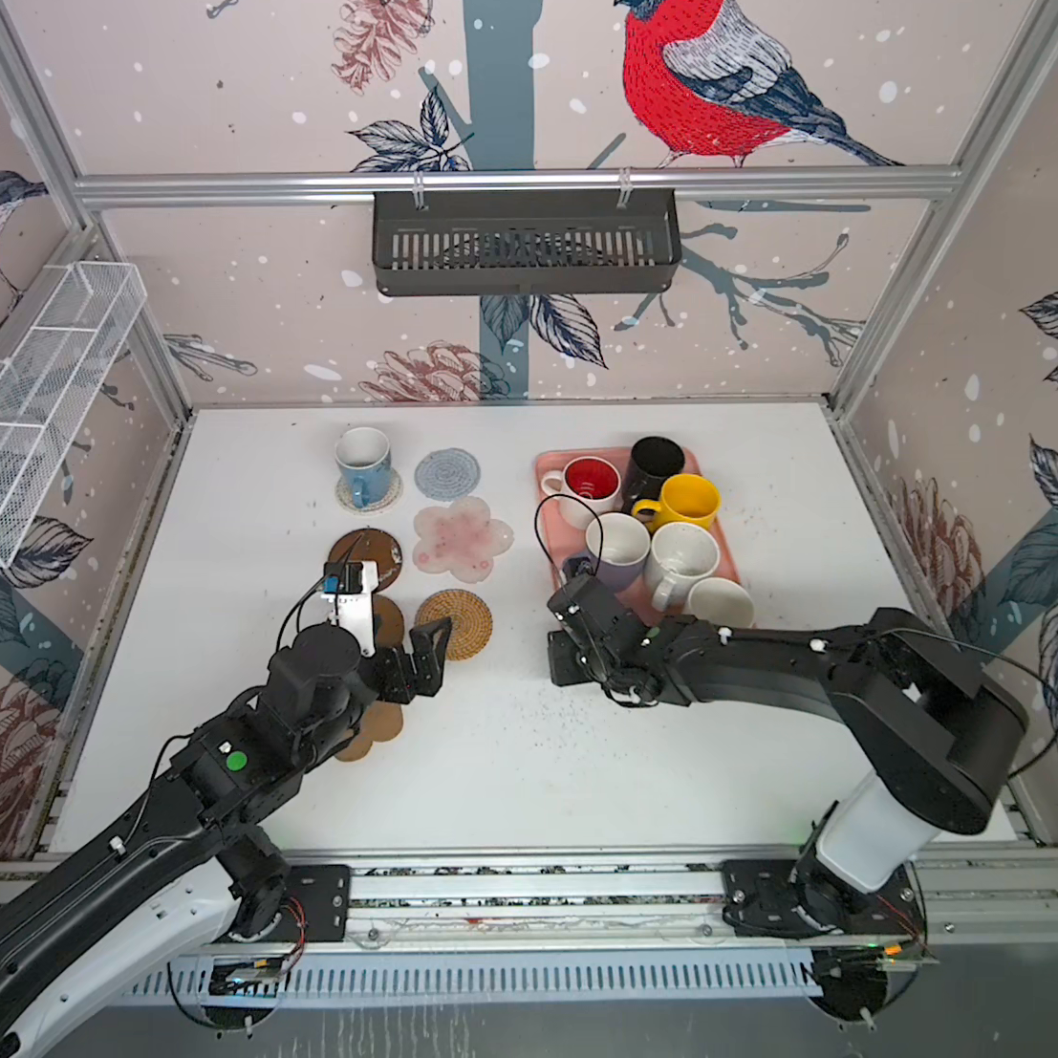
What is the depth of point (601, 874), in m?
0.776
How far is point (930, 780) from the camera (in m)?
0.450
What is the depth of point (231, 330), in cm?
116.4
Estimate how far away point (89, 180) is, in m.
0.941
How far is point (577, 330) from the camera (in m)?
1.181
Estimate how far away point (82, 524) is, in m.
0.989
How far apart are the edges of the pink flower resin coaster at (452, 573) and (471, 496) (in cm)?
13.2
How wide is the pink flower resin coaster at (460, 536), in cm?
14.8
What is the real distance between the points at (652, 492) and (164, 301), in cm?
81.6
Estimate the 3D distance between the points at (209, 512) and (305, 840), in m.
0.512
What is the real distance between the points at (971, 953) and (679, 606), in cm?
47.1
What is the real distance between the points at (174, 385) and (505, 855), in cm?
92.1
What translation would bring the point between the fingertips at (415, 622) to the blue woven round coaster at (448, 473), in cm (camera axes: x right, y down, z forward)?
2.3, -16.0, 35.7
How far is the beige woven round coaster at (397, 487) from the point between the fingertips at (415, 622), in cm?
38.0
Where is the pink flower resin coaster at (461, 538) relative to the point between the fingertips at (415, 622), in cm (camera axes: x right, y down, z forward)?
4.5, -6.2, 28.3
